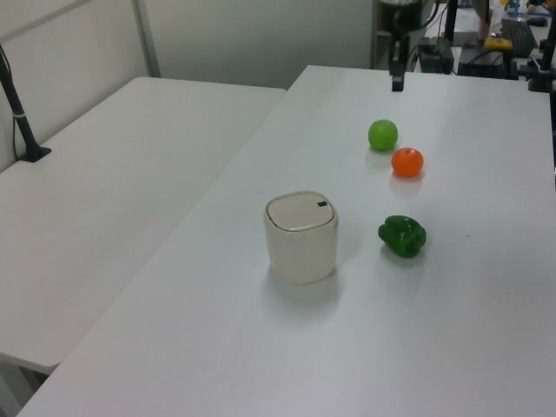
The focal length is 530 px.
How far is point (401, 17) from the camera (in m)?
0.94
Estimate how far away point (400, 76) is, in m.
1.03
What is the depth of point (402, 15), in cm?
94.1
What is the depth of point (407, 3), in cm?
93.3
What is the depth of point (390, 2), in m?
0.94
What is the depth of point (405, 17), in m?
0.94
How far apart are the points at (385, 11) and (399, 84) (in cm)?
15.0
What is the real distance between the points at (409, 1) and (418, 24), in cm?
4.8
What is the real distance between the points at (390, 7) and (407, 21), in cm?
4.0
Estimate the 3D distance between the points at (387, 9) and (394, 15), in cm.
1.8
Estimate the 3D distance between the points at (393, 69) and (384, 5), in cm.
11.4
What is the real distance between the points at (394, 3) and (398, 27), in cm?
4.1
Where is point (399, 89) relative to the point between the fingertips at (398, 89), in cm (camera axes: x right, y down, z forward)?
-0.1, 0.3, -1.3
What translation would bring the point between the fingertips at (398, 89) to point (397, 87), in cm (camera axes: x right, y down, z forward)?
-0.5, -0.2, -1.6
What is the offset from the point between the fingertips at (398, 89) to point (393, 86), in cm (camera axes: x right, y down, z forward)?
-1.2, -0.3, -1.6
